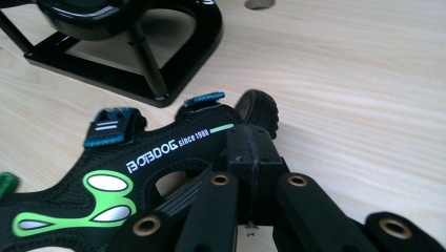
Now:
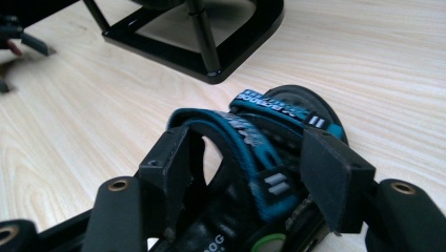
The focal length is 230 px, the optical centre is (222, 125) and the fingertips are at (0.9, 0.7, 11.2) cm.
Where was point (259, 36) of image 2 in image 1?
[202, 54]
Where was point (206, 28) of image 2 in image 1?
[148, 56]
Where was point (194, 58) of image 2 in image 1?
[138, 82]
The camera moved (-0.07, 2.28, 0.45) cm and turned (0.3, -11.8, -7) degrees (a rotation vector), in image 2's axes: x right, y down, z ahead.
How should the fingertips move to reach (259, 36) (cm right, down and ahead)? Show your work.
Match in image 1: (202, 54)
Lens distortion: small
With the camera's turn undone = (202, 54) rotated by (-0.3, 11.8, 7) degrees = (258, 56)
Parallax in y = 56 - 36 = 20 px
Pixels from centre = 56 - 125 = -69 px
Depth = (focal length * move down - pixels from centre * move ahead) / parallax = (230 * 2.28 - (-69) * 0.45) / 20 = (524.4 - (-31.05)) / 20 = 555.45 / 20 = 27.8 cm
Right of the camera = (x - centre x) * depth / focal length = (259 - 222) * 27.8 / 230 = 4.5 cm
Down from the camera = (y - centre y) * depth / focal length = (36 - 125) * 27.8 / 230 = -10.8 cm
From the fingertips = (right, down, depth) - fingertips = (4.5, -10.8, 27.8) - (0.9, 0.7, 11.2) = (3.6, -11.5, 16.6) cm
Is that point where the fingertips would close? no
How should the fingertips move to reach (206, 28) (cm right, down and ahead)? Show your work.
Match in image 1: (148, 56)
Lens distortion: small
With the camera's turn undone = (148, 56) rotated by (-0.3, 11.8, 7) degrees = (206, 55)
Parallax in y = 55 - 28 = 27 px
Pixels from centre = 55 - 125 = -70 px
Depth = (focal length * move down - pixels from centre * move ahead) / parallax = (230 * 2.28 - (-70) * 0.45) / 27 = (524.4 - (-31.5)) / 27 = 555.9 / 27 = 20.6 cm
Right of the camera = (x - centre x) * depth / focal length = (206 - 222) * 20.6 / 230 = -1.4 cm
Down from the camera = (y - centre y) * depth / focal length = (28 - 125) * 20.6 / 230 = -8.7 cm
From the fingertips = (right, down, depth) - fingertips = (-1.4, -8.7, 20.6) - (0.9, 0.7, 11.2) = (-2.3, -9.4, 9.4) cm
Is that point where the fingertips would close? no
